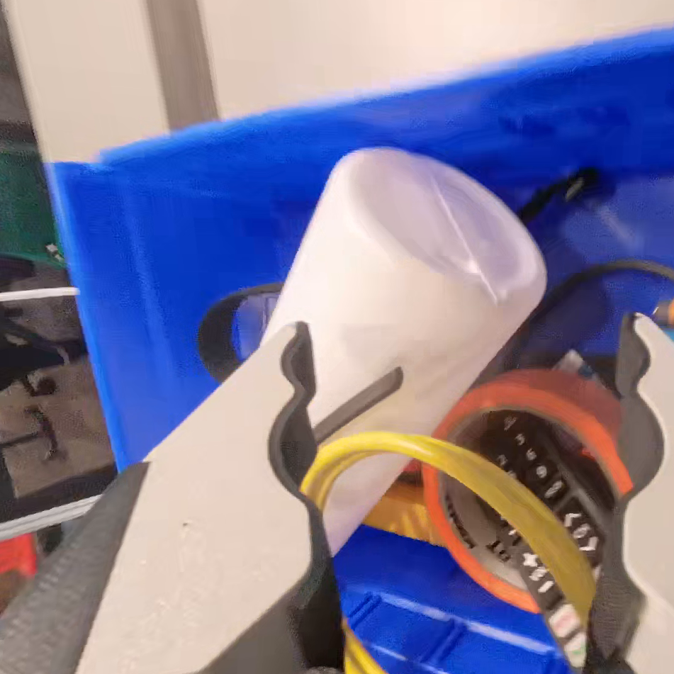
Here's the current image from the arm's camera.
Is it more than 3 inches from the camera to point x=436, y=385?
Yes
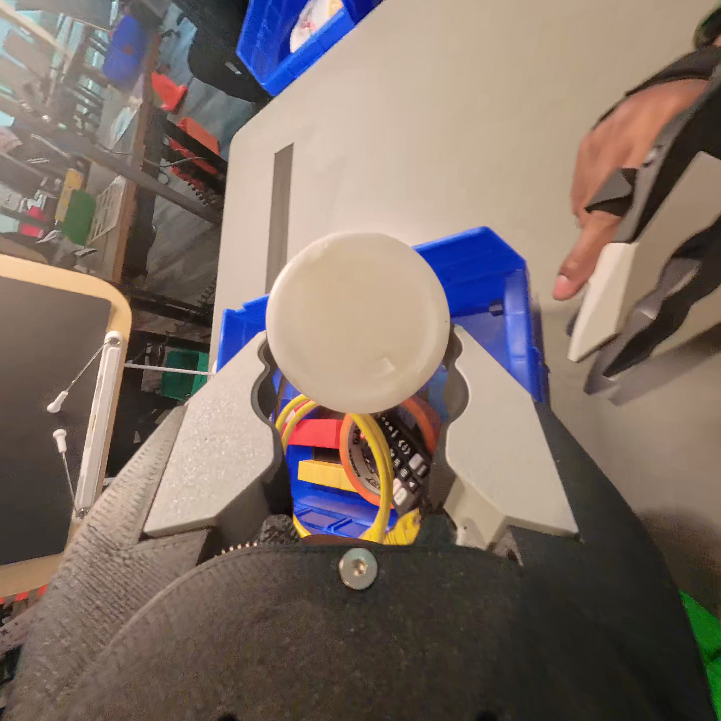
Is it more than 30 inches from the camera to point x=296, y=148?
No
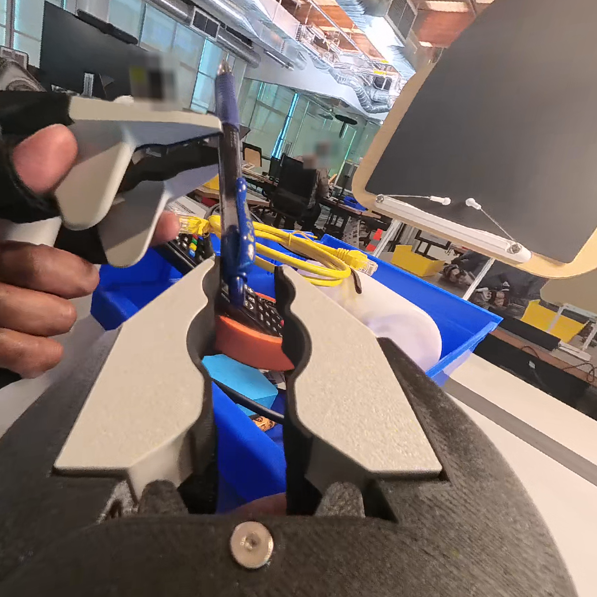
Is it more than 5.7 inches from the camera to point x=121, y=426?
No
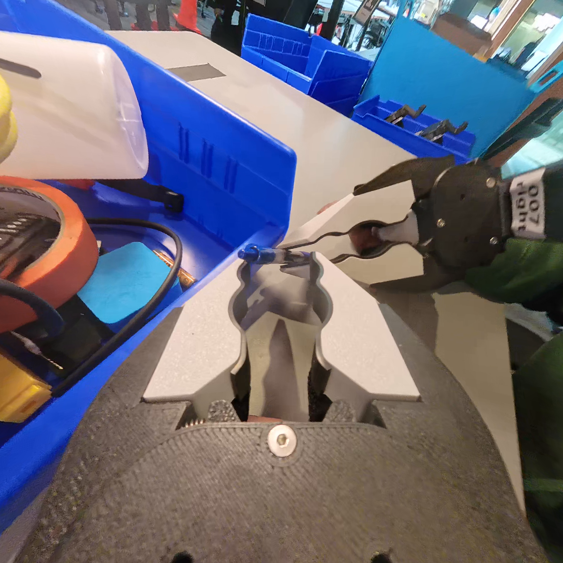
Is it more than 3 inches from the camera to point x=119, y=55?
Yes
